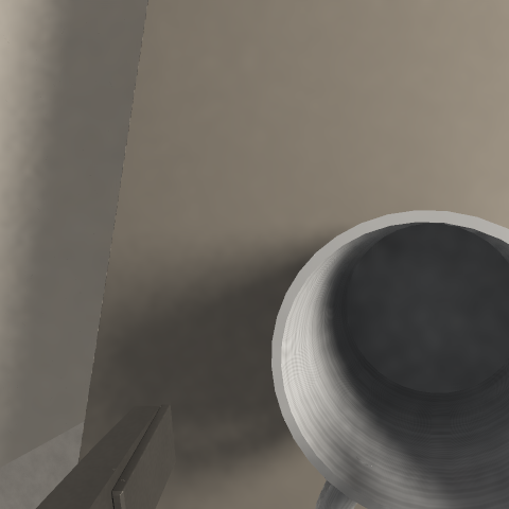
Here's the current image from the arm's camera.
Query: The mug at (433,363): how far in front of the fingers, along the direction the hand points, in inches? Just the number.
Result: 3.7
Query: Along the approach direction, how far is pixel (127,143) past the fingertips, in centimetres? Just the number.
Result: 16.6
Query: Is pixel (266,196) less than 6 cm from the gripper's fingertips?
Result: no
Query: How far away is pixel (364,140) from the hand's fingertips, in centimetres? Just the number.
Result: 14.4
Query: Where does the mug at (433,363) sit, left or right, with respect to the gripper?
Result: right
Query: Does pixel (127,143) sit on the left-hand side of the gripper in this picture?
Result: yes
